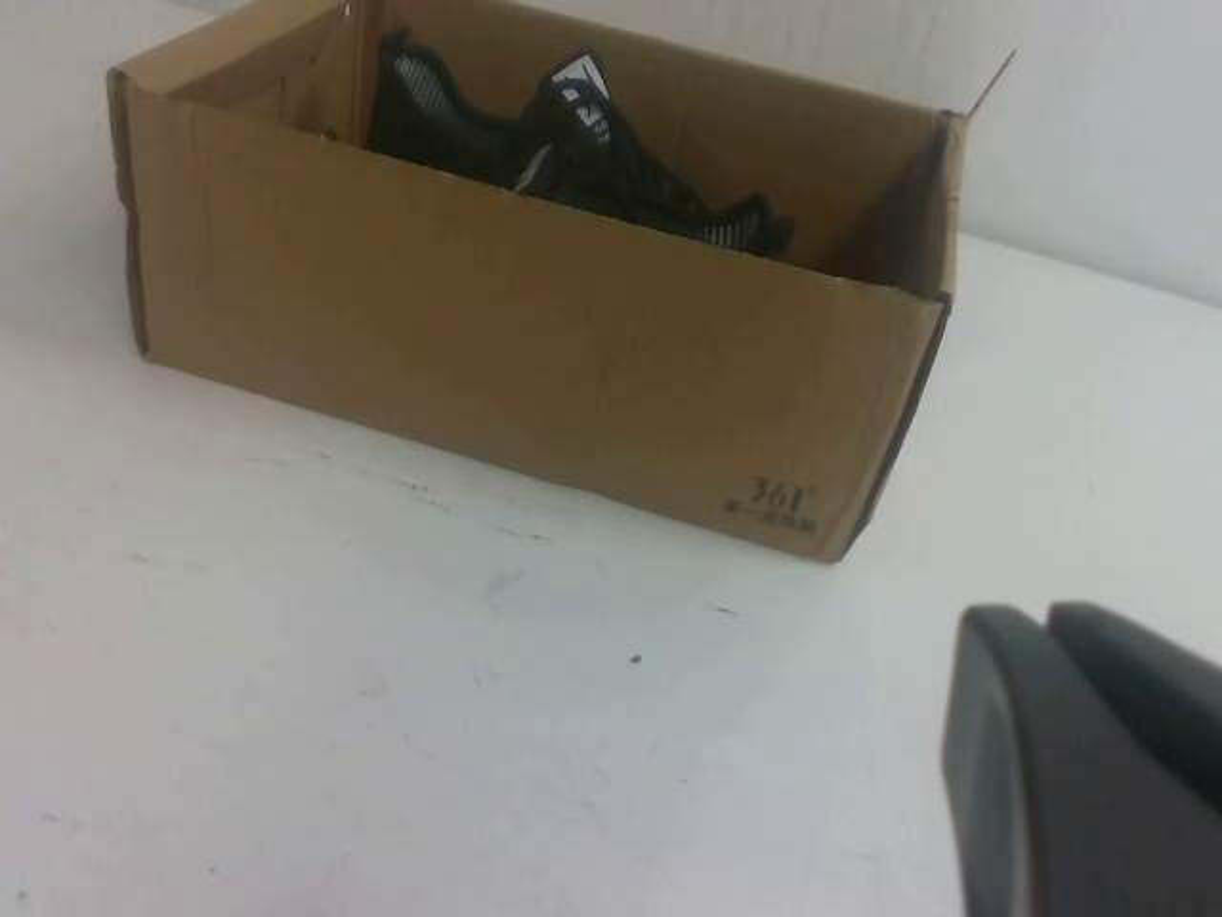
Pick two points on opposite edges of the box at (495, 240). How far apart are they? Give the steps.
Physical size ≈ 32.7 cm
Opposite edges: (113, 149), (938, 346)
Size in pixels = √((938 - 113)² + (346 - 149)²) = 848 px
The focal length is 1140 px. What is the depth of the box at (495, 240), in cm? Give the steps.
Depth = focal length × physical size / size in pixels = 1140 × 32.7 / 848 = 44.0 cm
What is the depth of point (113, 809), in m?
0.334
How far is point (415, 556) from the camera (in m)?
0.437
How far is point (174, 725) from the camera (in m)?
0.361
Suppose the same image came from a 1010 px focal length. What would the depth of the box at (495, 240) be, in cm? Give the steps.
Depth = focal length × physical size / size in pixels = 1010 × 32.7 / 848 = 38.9 cm
